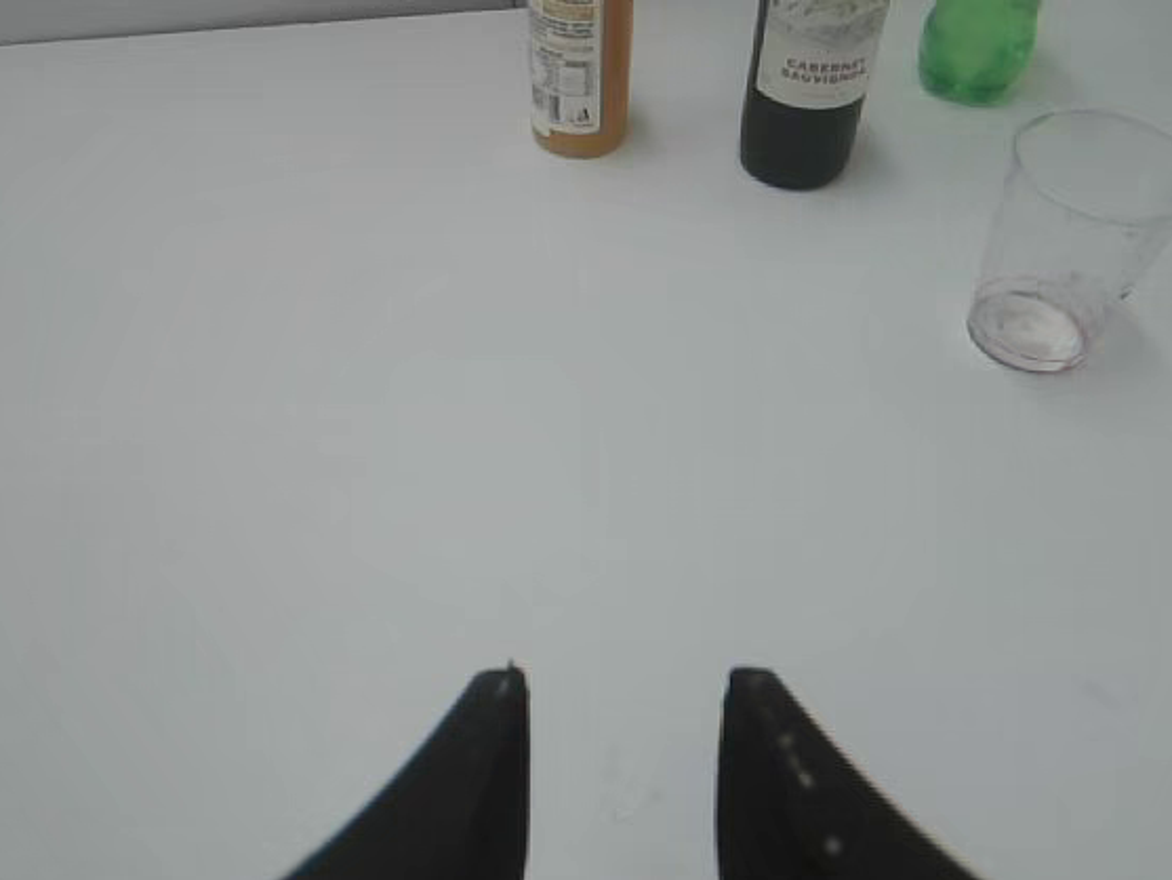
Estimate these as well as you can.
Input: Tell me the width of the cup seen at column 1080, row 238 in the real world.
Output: 6.2 cm, roughly.
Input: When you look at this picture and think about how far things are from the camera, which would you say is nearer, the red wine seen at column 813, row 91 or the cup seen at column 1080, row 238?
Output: The cup.
